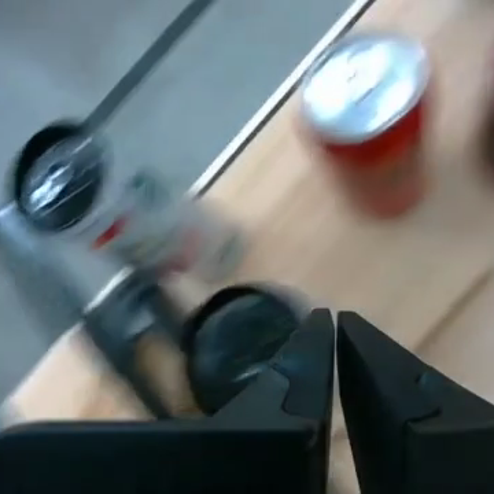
Q: I'm curious how wide the silver can at (x=142, y=224) is. Roughly is fine. Use a full sentence.
A: Side to side, the width of the silver can at (x=142, y=224) is about 46 mm.
Q: How far is the red can at (x=367, y=80) from where the picture was taken? Roughly is fine. Use a full sentence.
A: The red can at (x=367, y=80) lies at roughly 200 mm from the camera.
